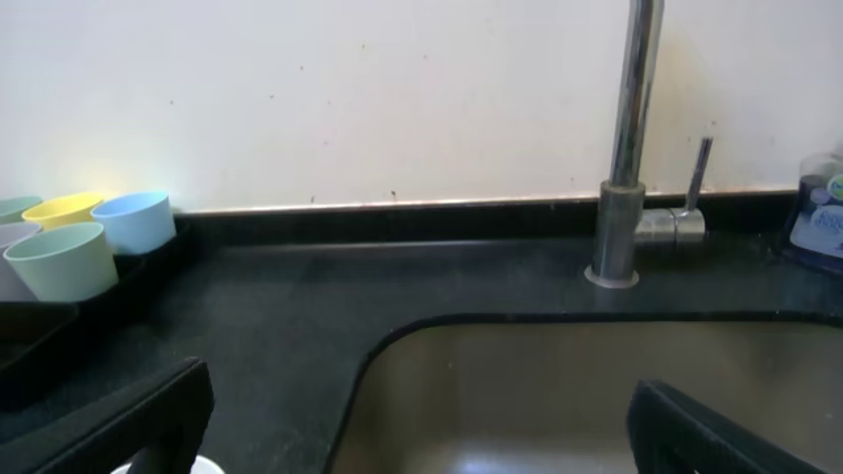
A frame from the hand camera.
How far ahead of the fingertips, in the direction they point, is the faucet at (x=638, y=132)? 0.312 m
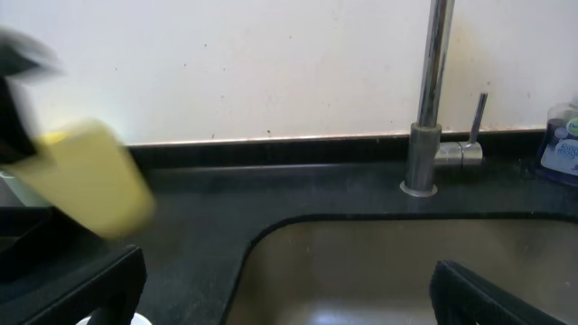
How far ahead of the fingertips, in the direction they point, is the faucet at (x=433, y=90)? 0.311 m
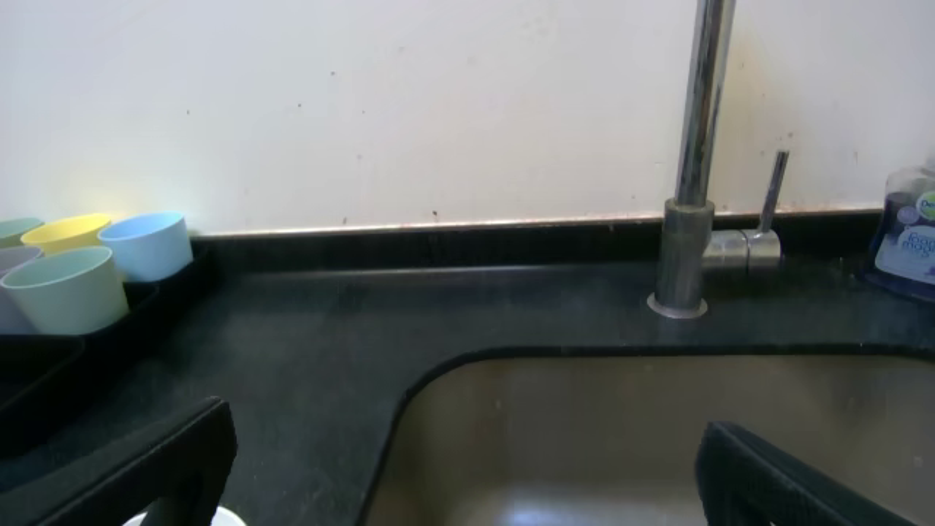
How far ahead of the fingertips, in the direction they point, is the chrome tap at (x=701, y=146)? 0.311 m
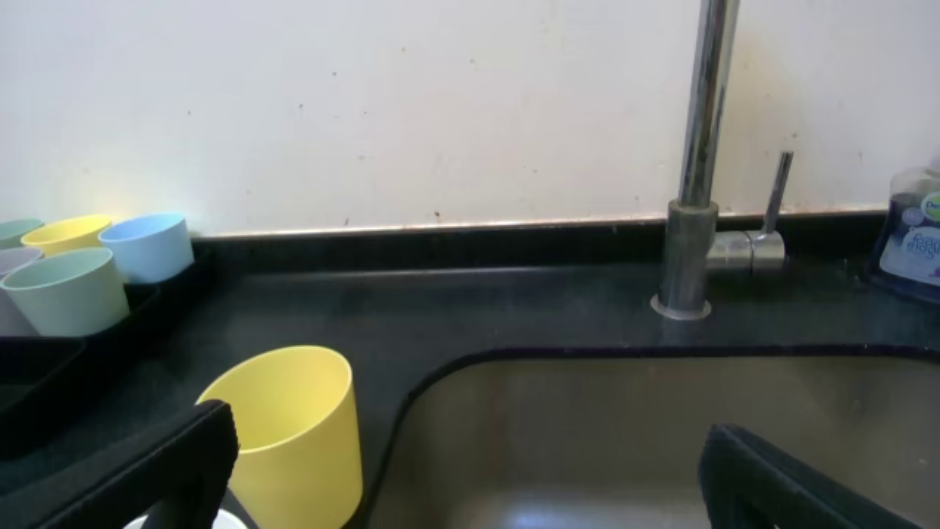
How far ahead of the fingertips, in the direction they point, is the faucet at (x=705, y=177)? 0.308 m
